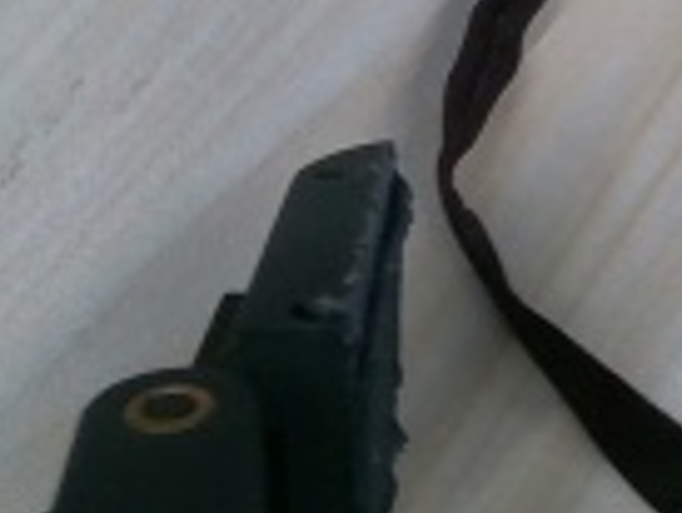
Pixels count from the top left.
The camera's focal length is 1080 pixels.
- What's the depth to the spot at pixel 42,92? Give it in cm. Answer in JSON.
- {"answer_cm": 14.3}
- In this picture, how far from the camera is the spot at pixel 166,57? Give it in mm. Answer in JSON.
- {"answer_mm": 141}
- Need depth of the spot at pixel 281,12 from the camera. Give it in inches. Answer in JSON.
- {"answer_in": 5.5}
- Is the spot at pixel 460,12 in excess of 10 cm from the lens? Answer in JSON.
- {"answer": true}
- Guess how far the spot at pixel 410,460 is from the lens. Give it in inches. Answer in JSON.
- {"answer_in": 5.3}
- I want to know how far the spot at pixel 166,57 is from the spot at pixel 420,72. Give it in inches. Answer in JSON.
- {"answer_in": 1.3}
